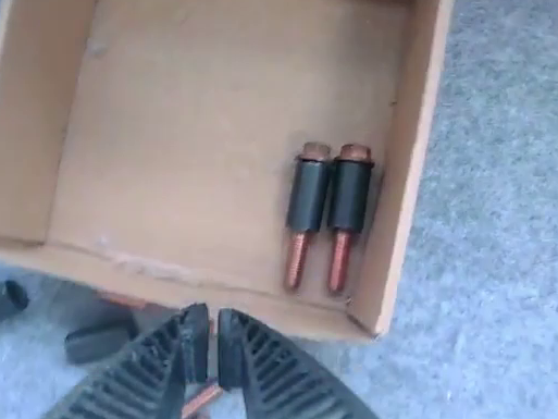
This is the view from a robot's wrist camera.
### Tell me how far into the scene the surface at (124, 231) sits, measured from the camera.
27.6 cm

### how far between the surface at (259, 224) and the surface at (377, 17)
13.0 cm

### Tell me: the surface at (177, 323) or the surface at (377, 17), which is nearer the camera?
The surface at (177, 323)

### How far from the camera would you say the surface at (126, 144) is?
28.1 cm

